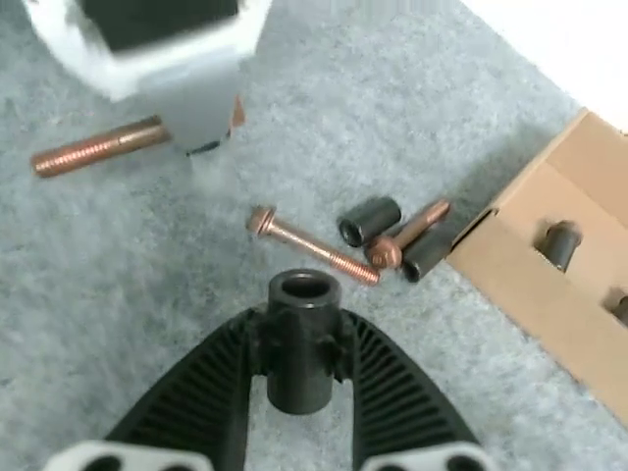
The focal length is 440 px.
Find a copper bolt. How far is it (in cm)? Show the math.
Pixel: (262, 223)
Edges: (251, 214), (378, 272)
Apparent size = sqrt((378 - 251)^2 + (272 - 214)^2) = 140 px
True size ≈ 7.5 cm
Depth = focal length * true size / apparent size = 440 * 7.5 / 140 = 23.6 cm
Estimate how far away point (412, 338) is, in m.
0.229
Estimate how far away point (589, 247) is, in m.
0.308
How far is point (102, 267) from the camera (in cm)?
20.0
